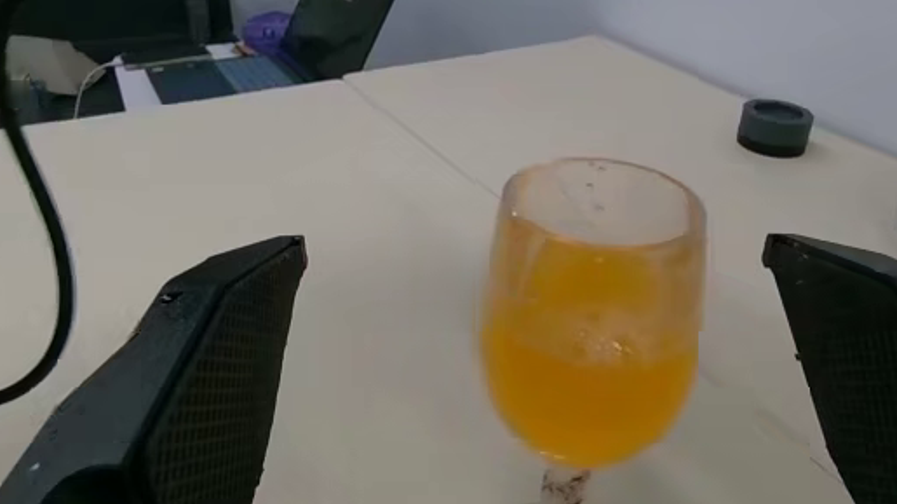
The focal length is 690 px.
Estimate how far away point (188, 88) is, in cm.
104.8
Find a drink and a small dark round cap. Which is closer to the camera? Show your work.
Drink: at (589, 330), depth ≈ 18.9 cm
Small dark round cap: at (775, 129), depth ≈ 62.8 cm
Comparison: 18.9 < 62.8
Answer: drink
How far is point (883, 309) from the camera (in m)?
0.075
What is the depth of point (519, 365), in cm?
20.3
